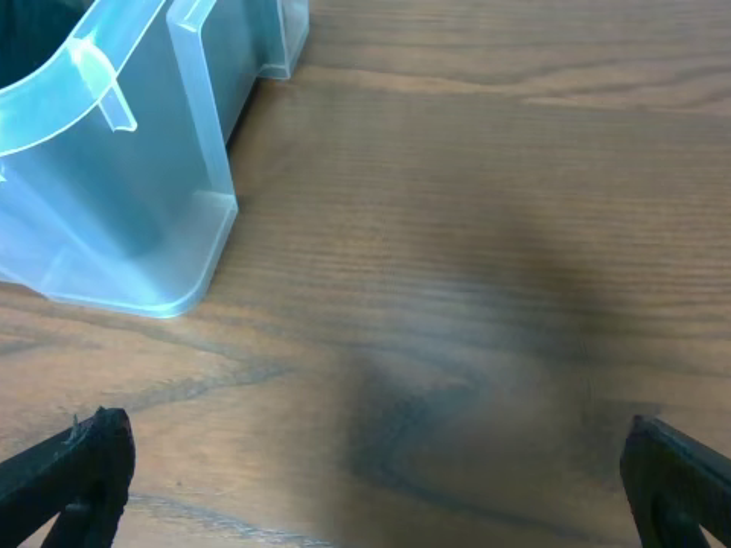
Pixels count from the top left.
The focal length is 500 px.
Does the end effector need a leftward or rightward shift to align with the dark garment at x=8, y=35?
left
What's the remaining forward stroke to the dark garment at x=8, y=35?
151 millimeters
What up/down adjustment of the end effector, in its own frame, centers it on the dark garment at x=8, y=35?
up: 76 millimeters
